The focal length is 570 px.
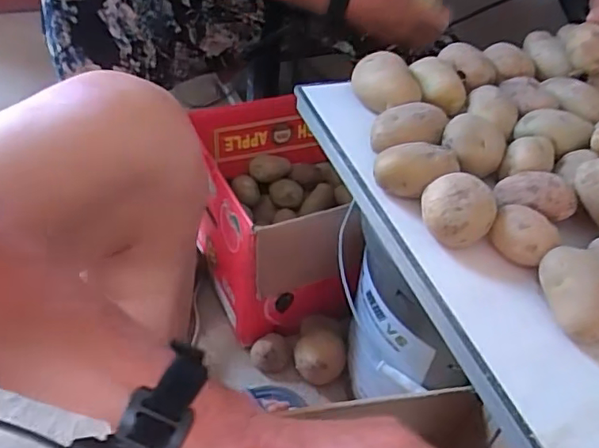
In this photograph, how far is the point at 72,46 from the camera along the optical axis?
675mm

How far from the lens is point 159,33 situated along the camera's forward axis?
74.5 cm

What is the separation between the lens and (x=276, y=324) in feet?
2.74

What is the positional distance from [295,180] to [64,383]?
2.070ft

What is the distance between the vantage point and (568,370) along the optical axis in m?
0.40

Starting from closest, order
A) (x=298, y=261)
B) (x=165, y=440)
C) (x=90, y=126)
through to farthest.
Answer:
(x=165, y=440) < (x=90, y=126) < (x=298, y=261)

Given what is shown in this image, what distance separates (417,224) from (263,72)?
0.67m

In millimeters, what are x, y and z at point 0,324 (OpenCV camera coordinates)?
(-150, 51, 290)

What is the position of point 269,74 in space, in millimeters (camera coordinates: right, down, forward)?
(-56, -280, 1076)

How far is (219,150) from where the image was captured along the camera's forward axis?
894 millimetres

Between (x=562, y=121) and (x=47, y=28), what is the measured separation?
1.904 ft

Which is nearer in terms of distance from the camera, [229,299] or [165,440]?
[165,440]

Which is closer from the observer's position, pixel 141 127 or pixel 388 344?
pixel 141 127

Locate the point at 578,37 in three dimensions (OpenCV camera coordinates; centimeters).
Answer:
(30.3, -20.2, 62.0)

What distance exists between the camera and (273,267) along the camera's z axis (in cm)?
71.3

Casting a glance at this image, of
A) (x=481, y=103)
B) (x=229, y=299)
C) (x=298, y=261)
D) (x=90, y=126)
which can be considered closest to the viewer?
(x=90, y=126)

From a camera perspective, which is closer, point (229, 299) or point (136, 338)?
point (136, 338)

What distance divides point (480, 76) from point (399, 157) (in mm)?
194

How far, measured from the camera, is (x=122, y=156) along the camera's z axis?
0.40 m

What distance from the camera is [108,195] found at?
403mm

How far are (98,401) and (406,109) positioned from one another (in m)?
0.38

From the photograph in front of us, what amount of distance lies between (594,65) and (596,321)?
1.106 feet

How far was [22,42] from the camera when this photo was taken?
1.41 meters
